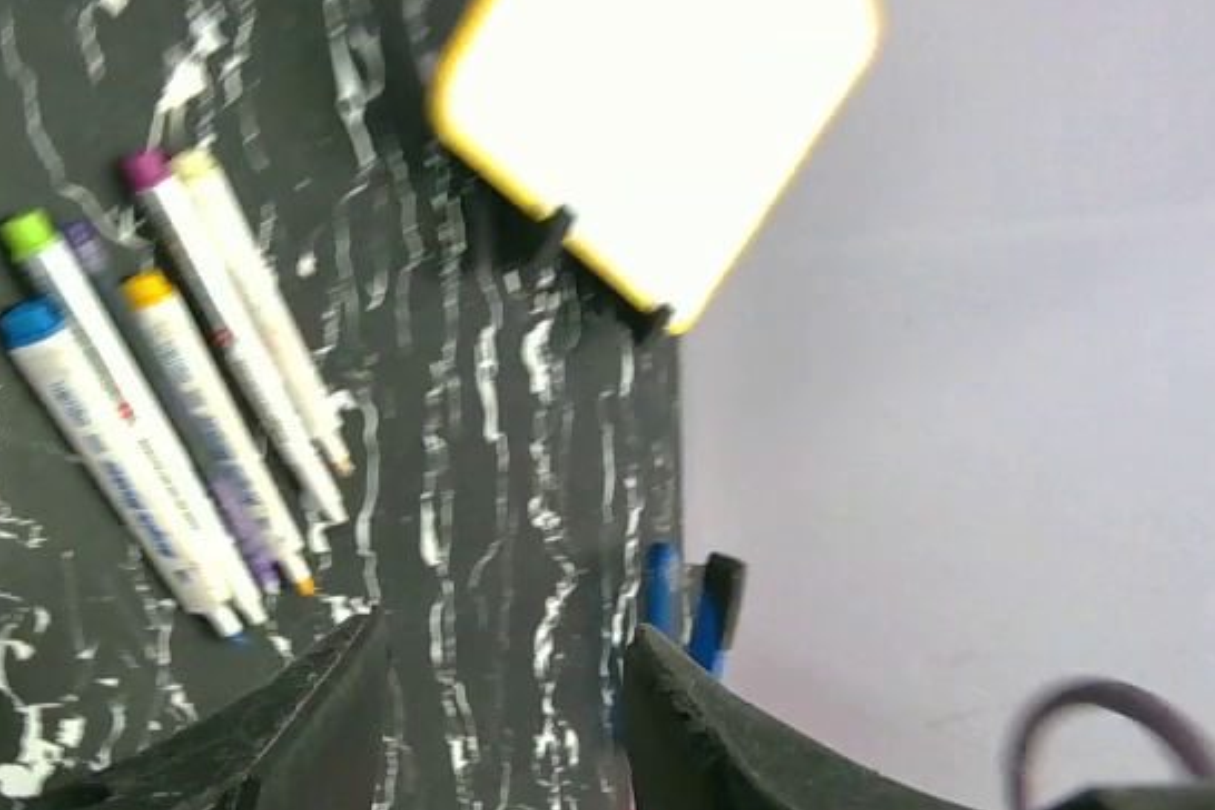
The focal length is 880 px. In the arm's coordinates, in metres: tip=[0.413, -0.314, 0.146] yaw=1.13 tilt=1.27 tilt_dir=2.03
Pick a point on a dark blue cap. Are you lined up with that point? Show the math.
Dark blue cap: pixel (34, 319)
Where the gripper would land if it went straight down: (22, 600)
Offset right in the picture: about -0.004 m
Offset up in the picture: about 0.065 m
Picture right, in the arm's axes = (cos(yaw), sin(yaw)) = (cos(1.13), sin(1.13)) = (0.427, 0.904)
Picture up, in the arm's axes = (-sin(yaw), cos(yaw)) = (-0.904, 0.427)
Move = offset right * picture right + offset up * picture up = -0.004 * (0.427, 0.904) + 0.065 * (-0.904, 0.427) = (-0.060, 0.024) m
New position = tip + move = (0.413, -0.314) + (-0.060, 0.024) = (0.353, -0.290) m
Distance to move = sqrt((-0.060)^2 + 0.024^2) = 0.065 m
Lined up (within 0.02 m)? 0.065 >= 0.02, so no
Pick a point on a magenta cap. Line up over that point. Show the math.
Magenta cap: pixel (143, 170)
Where the gripper would land if it went straight down: (22, 600)
Offset right in the picture: about 0.027 m
Offset up in the picture: about 0.110 m
Picture right, in the arm's axes = (cos(yaw), sin(yaw)) = (cos(1.13), sin(1.13)) = (0.427, 0.904)
Picture up, in the arm's axes = (-sin(yaw), cos(yaw)) = (-0.904, 0.427)
Move = offset right * picture right + offset up * picture up = 0.027 * (0.427, 0.904) + 0.110 * (-0.904, 0.427) = (-0.088, 0.071) m
New position = tip + move = (0.413, -0.314) + (-0.088, 0.071) = (0.325, -0.243) m
Distance to move = sqrt((-0.088)^2 + 0.071^2) = 0.113 m
Lined up before the move (within 0.02 m)? 0.113 >= 0.02, so no
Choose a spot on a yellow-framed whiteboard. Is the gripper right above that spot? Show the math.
Yellow-framed whiteboard: pixel (657, 114)
Where the gripper would land if it went straight down: (22, 600)
Offset right in the picture: about 0.257 m
Offset up in the picture: about 0.204 m
Picture right, in the arm's axes = (cos(yaw), sin(yaw)) = (cos(1.13), sin(1.13)) = (0.427, 0.904)
Picture up, in the arm's axes = (-sin(yaw), cos(yaw)) = (-0.904, 0.427)
Move = offset right * picture right + offset up * picture up = 0.257 * (0.427, 0.904) + 0.204 * (-0.904, 0.427) = (-0.075, 0.319) m
New position = tip + move = (0.413, -0.314) + (-0.075, 0.319) = (0.338, 0.005) m
Distance to move = sqrt((-0.075)^2 + 0.319^2) = 0.328 m
Lined up (within 0.02 m)? 0.328 >= 0.02, so no
